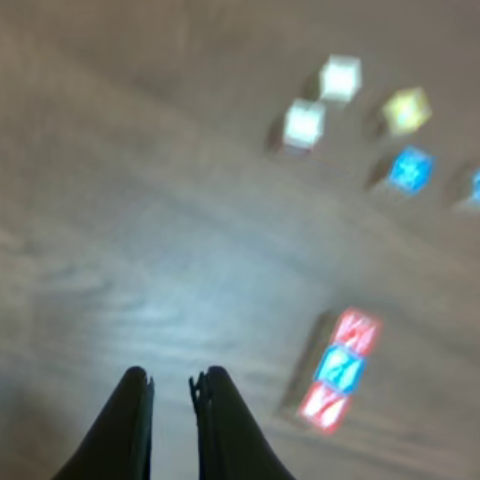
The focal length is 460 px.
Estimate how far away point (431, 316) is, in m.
0.41
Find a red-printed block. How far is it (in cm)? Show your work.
Position in the image: (323, 407)
Endpoints: (306, 397), (341, 418)
Size in pixels = sqrt((341 - 306)^2 + (418 - 397)^2) = 41 px
Actual size ≈ 3.2 cm
Depth = focal length * actual size / size in pixels = 460 * 3.2 / 41 = 35.9 cm
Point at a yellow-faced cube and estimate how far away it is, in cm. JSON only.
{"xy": [405, 109], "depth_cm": 41.3}
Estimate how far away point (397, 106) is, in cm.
41.2
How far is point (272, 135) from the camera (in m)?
0.42
